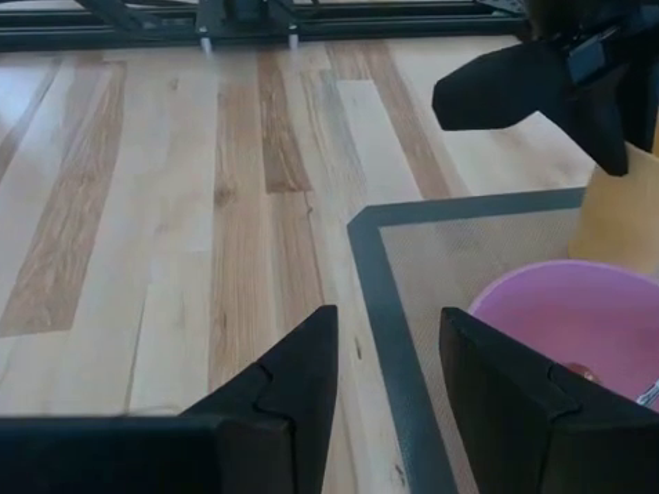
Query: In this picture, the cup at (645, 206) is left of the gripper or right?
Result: right
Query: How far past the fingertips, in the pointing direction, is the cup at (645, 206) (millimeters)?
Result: 156
